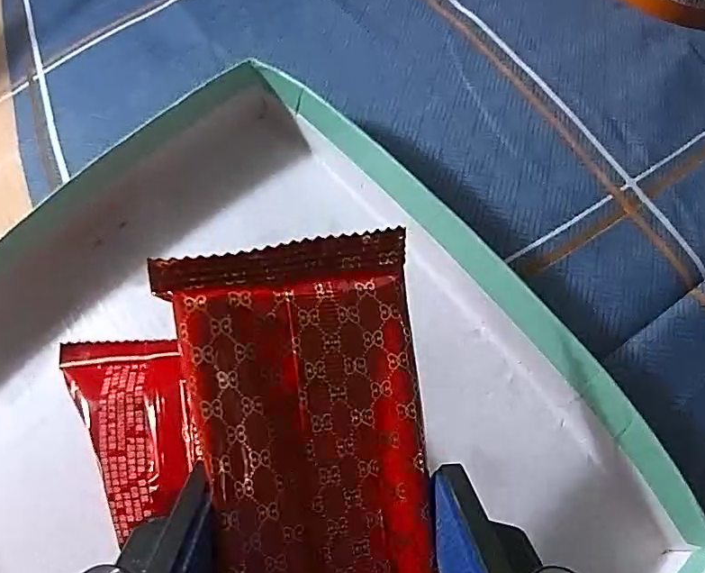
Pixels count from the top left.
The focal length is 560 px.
Prompt: which is deeper the spot at x=301, y=540 or the spot at x=479, y=433
[1] the spot at x=479, y=433
[2] the spot at x=301, y=540
Response: [1]

Prompt: What depth would a depth sensor at the camera report for the spot at x=612, y=317?
[1] 37.4 cm
[2] 17.8 cm
[3] 78.6 cm
[4] 165.1 cm
Response: [2]

Prompt: is the spot at x=688, y=208 closer than 30 cm to the camera
[1] No
[2] Yes
Response: [2]

Prompt: does the camera sit more than 30 cm from the spot at x=543, y=332
[1] Yes
[2] No
Response: [2]

Prompt: Can you estimate how far the spot at x=688, y=208 is from the spot at x=498, y=265?
[1] 5.4 cm
[2] 10.5 cm
Response: [2]

Prompt: closer one? the spot at x=498, y=265 / the spot at x=420, y=500
[1] the spot at x=420, y=500
[2] the spot at x=498, y=265
Response: [1]

Prompt: How far is the spot at x=543, y=332 away from the spot at x=420, y=500?
[1] 6.7 cm
[2] 1.1 cm
[3] 2.0 cm
[4] 3.7 cm
Response: [1]

